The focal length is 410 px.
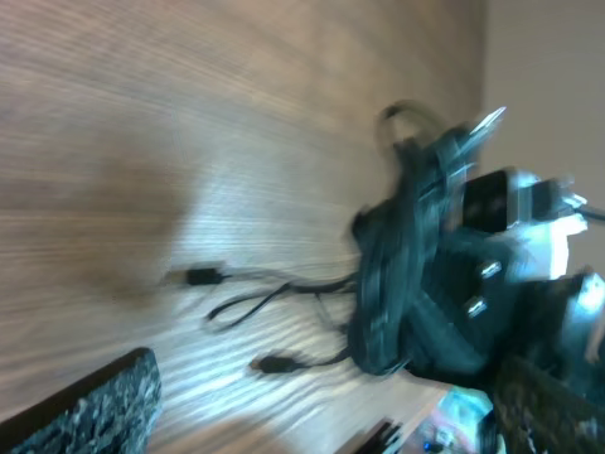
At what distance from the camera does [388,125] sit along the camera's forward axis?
0.455 metres

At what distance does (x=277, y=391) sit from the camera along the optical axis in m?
0.337

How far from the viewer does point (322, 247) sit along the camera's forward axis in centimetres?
37.2

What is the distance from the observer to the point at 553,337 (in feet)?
0.534

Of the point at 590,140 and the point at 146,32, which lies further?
the point at 590,140

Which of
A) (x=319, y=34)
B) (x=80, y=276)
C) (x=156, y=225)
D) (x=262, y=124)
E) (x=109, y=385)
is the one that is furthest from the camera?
(x=319, y=34)

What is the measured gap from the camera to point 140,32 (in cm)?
22.4

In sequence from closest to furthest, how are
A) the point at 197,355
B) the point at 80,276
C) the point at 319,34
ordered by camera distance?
the point at 80,276 < the point at 197,355 < the point at 319,34

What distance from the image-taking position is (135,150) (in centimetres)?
22.7

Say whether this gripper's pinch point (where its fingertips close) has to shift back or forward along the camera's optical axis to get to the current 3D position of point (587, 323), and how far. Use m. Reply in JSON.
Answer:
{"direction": "forward", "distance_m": 0.073}

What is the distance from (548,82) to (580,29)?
0.100 m

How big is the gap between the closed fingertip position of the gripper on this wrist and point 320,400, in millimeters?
323

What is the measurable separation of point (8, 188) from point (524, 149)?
2.652 ft

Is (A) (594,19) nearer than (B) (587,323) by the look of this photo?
No

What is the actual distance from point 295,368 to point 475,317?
0.705ft

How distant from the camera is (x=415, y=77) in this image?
504 mm

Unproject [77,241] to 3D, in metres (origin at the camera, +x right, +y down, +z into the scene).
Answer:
(-0.109, 0.007, 0.207)

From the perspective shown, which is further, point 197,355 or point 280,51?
point 280,51

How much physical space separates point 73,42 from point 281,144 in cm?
15.2

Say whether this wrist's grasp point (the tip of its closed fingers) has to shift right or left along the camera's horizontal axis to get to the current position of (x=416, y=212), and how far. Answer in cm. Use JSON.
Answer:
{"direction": "right", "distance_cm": 4.0}

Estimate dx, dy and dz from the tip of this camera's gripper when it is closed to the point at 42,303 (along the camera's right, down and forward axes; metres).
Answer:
(-0.126, 0.001, 0.102)

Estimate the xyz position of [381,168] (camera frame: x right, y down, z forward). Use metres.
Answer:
(0.088, -0.065, 0.449)

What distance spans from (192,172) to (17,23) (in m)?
0.106

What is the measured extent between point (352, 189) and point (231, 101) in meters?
0.167

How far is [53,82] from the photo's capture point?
194 millimetres

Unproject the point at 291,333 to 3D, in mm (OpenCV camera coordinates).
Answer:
(-8, 90, 346)

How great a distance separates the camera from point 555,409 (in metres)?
0.069
